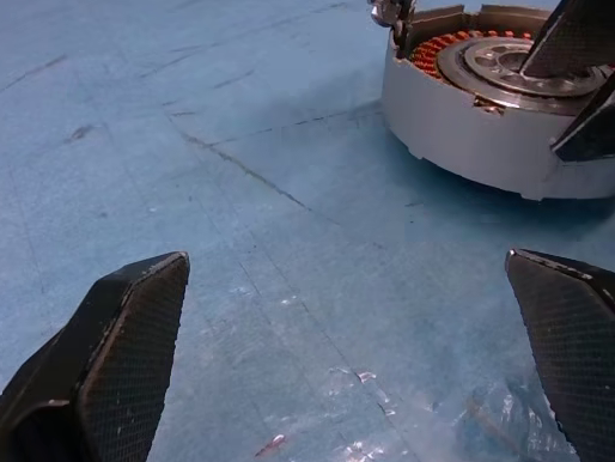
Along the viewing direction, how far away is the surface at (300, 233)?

148 mm

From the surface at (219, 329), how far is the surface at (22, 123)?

137 mm

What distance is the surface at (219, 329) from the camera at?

126 mm

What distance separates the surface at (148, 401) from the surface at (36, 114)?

167 mm

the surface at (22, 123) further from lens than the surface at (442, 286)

yep

